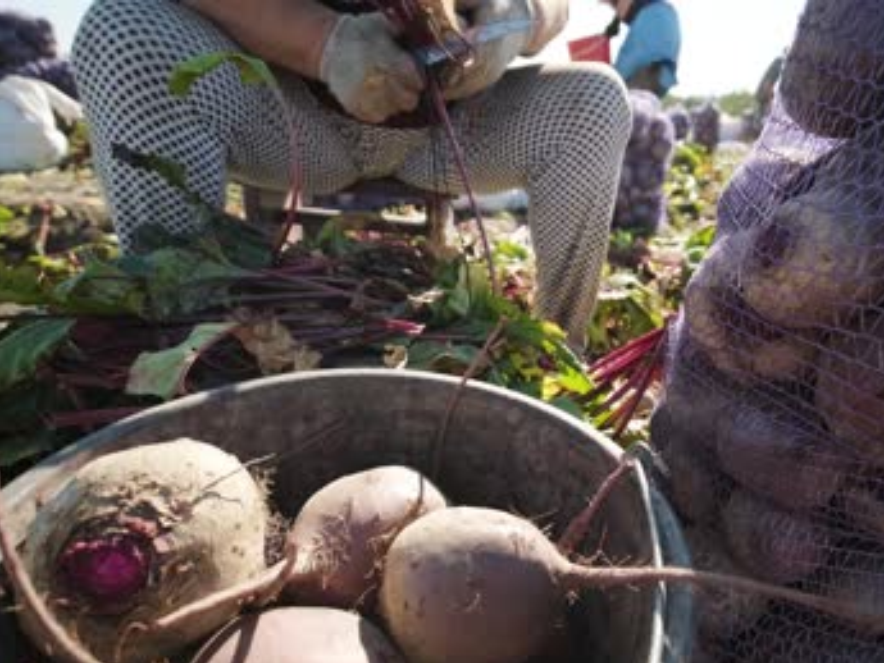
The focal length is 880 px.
Question: please estimate depth for the knife blade at pixel (470, 42)
(Unit: inches) Reply in plain English.
Answer: The range from the camera to the knife blade at pixel (470, 42) is 34.8 in.

Question: How much is the width of the white work glove at pixel (370, 70)? (Unit: inches) Reply in plain English.
Answer: A gripper closing on the white work glove at pixel (370, 70) needs an opening of about 4.3 in.

Question: I'm trying to figure out if the white work glove at pixel (370, 70) or the beet root at pixel (354, 533) is closer to the camera. Which? Reply in plain English.
Answer: From the camera's viewpoint, the closer of the white work glove at pixel (370, 70) and the beet root at pixel (354, 533) is the beet root.

